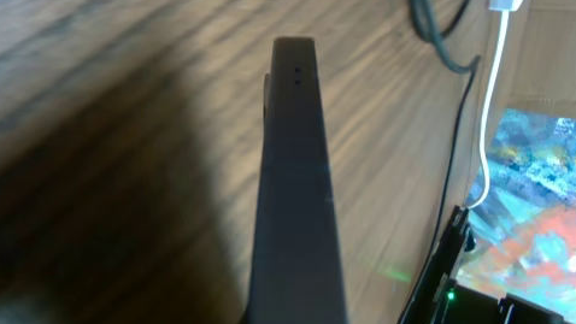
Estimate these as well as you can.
Input: Please report the distance between the lens and pixel <65, 206>. Answer in a sentence.
Output: Pixel <65, 206> sits 83 millimeters from the camera.
Input: Camera-to-pixel <51, 165> range? Answer in a sentence.
Output: Along the camera's viewing axis, pixel <51, 165> is 79 millimeters out.
Input: Between pixel <72, 101> and pixel <547, 155>, what's closest to the camera? Answer in a sentence.
Output: Between pixel <547, 155> and pixel <72, 101>, the nearer to the camera turns out to be pixel <72, 101>.
Input: Depth of pixel <416, 143> minus depth of pixel <364, 175>? Answer in a sentence.
Output: Behind pixel <364, 175>, at a greater camera distance, sits pixel <416, 143>, by 76 millimeters.
Input: What depth would a depth sensor at the camera report for pixel <478, 40>? Answer in a sentence.
Output: The range from the camera to pixel <478, 40> is 398 millimeters.
